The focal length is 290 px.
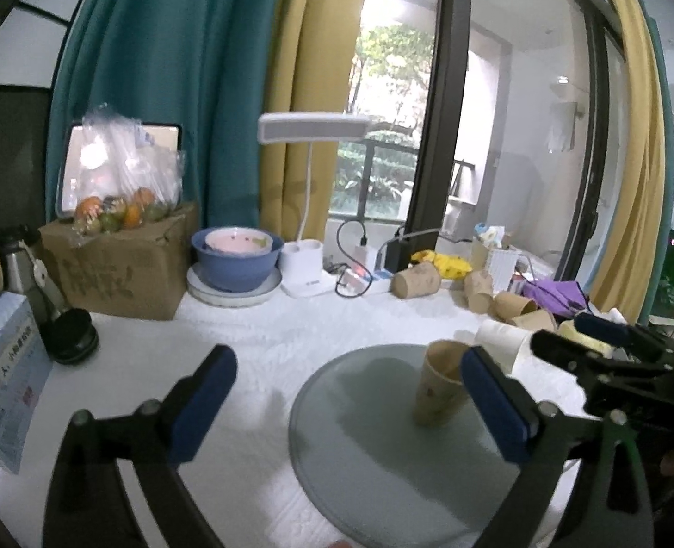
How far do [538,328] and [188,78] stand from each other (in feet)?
2.54

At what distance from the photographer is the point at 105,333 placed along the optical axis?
11.82 inches

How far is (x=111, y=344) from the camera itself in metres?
0.28

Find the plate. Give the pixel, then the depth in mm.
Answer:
(372,453), 235 mm

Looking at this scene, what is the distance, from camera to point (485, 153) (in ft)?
2.23

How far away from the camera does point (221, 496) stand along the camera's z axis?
0.547 feet

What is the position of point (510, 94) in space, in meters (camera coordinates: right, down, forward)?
(0.518, -0.539, 0.603)

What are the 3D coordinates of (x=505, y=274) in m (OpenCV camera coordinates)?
(0.407, 0.002, 0.598)

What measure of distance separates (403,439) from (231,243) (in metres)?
0.43

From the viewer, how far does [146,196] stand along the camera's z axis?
0.37m

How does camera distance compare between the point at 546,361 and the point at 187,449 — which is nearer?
the point at 187,449

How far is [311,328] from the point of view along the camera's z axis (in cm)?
42.7

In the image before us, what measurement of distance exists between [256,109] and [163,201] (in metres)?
0.22

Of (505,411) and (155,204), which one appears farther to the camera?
(155,204)

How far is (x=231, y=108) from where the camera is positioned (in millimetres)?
403

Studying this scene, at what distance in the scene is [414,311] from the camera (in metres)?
0.52

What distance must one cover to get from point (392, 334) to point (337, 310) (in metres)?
0.10
